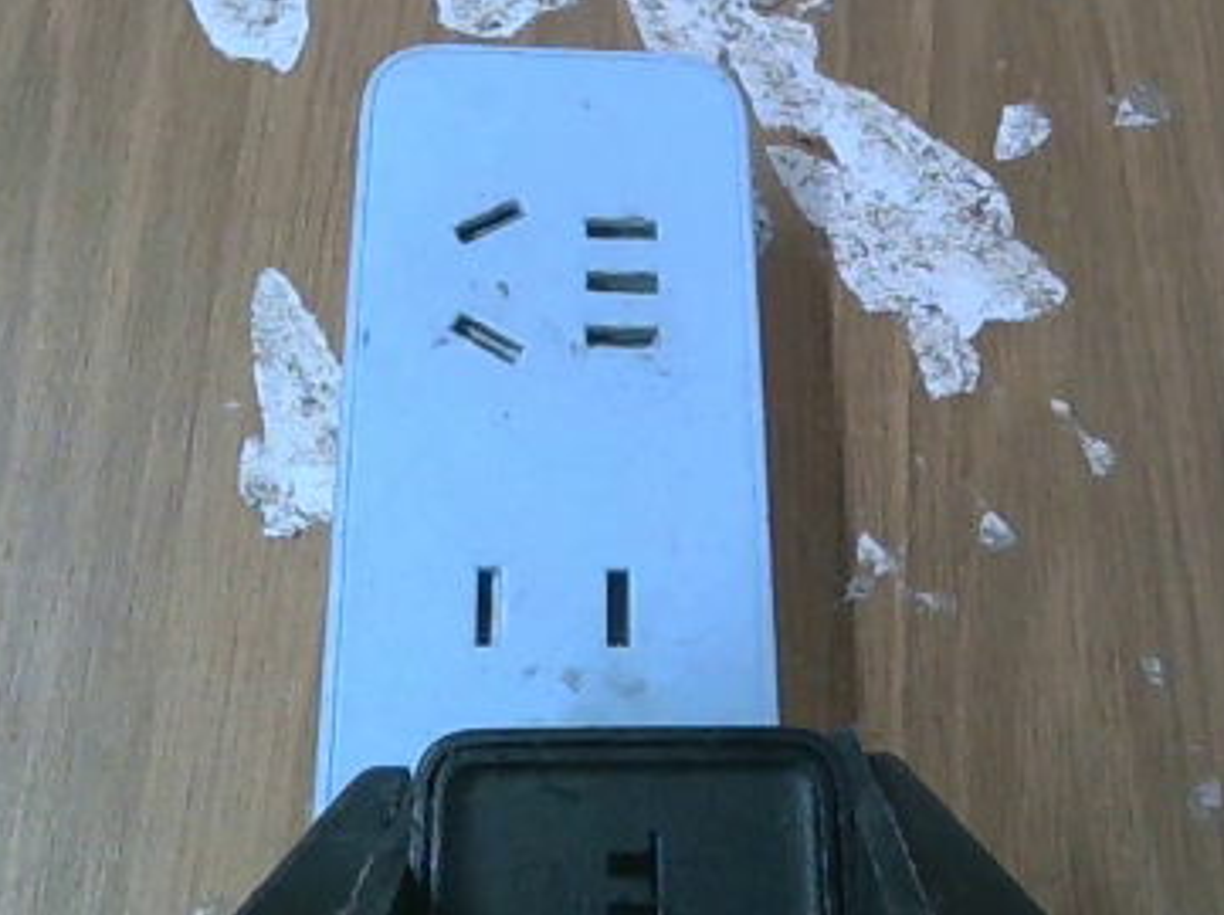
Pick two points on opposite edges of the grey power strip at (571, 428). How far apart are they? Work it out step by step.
Physical size ≈ 4.3 cm
Opposite edges: (344, 428), (764, 428)
Size in pixels = 764 − 344 = 420 px
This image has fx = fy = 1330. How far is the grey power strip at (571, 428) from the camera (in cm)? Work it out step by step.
Distance from the camera = focal length × physical size ÷ size in pixels = 1330 × 4.3 ÷ 420 = 13.6 cm
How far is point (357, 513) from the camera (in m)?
0.131
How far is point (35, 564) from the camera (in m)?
0.153
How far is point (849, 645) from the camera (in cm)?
15.8
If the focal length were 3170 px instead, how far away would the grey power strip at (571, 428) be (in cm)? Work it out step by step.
Distance from the camera = focal length × physical size ÷ size in pixels = 3170 × 4.3 ÷ 420 = 32.5 cm
